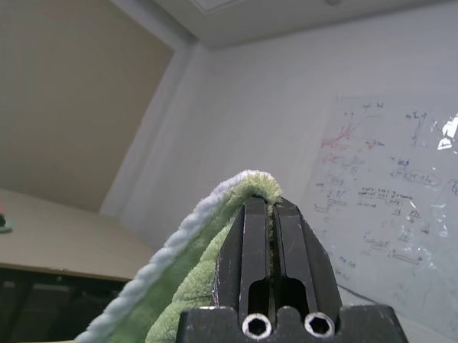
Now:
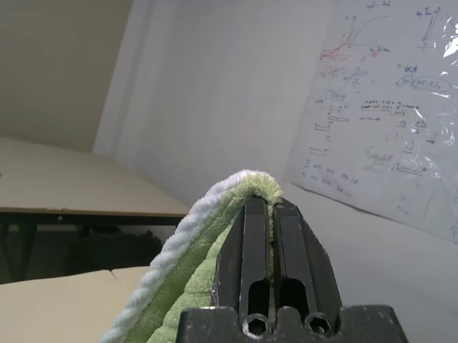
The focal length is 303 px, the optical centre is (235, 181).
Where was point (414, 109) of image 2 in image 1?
[408, 199]
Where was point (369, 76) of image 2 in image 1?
[366, 166]
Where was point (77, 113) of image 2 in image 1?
[92, 175]
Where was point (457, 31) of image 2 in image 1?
[442, 134]
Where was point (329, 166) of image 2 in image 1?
[327, 247]
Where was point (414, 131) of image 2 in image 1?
[408, 220]
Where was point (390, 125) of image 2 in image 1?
[385, 212]
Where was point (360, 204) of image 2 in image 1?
[358, 289]
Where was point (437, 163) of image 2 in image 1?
[432, 253]
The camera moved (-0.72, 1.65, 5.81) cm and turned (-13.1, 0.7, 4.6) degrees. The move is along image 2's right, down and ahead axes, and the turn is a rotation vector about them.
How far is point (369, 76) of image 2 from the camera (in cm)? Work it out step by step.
Same point in image 1: (366, 166)
Lens distortion: small
Corrected for the turn = (366, 166) rotated by (13.1, -0.7, -4.6) degrees = (363, 84)
Shift in y = 84 - 76 = 8 px, too small to triangulate
Estimated depth ≈ 123.2 cm
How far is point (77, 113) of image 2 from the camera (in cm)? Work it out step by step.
Same point in image 1: (92, 175)
Lens distortion: small
Corrected for the turn = (92, 175) rotated by (13.1, -0.7, -4.6) degrees = (81, 116)
Shift in x = 81 - 77 = 4 px, too small to triangulate
Estimated depth ≈ 207.0 cm
